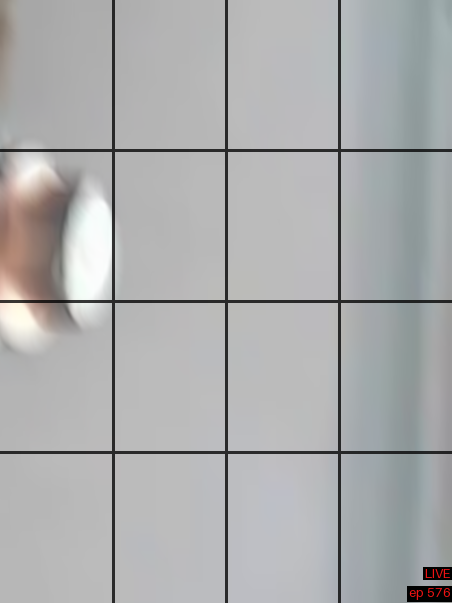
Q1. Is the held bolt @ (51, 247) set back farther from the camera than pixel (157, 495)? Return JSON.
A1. {"estimate": false}

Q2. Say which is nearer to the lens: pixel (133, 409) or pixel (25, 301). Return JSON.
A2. {"estimate": "pixel (25, 301)"}

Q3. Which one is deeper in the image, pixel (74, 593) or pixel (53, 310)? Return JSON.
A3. {"estimate": "pixel (74, 593)"}

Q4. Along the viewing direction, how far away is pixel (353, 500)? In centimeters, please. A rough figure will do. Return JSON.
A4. {"estimate_cm": 44}

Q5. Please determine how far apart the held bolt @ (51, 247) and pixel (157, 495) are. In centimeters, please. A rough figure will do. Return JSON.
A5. {"estimate_cm": 37}

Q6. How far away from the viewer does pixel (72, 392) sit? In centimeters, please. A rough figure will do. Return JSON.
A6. {"estimate_cm": 49}

